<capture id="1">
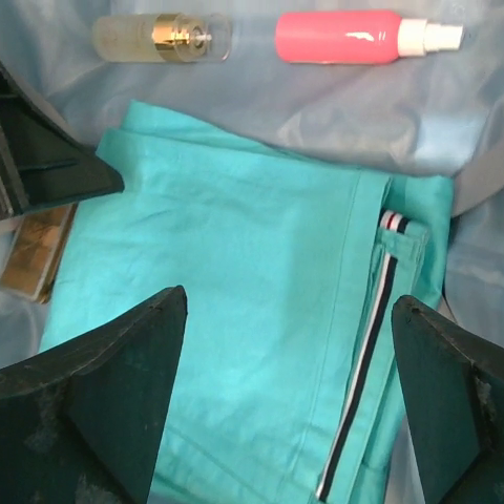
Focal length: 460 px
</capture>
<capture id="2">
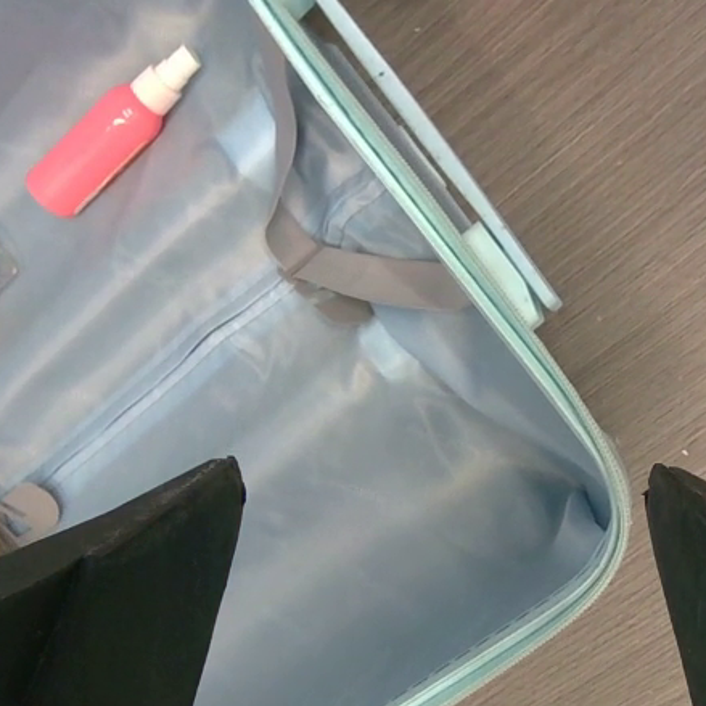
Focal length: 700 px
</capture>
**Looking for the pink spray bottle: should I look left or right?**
left

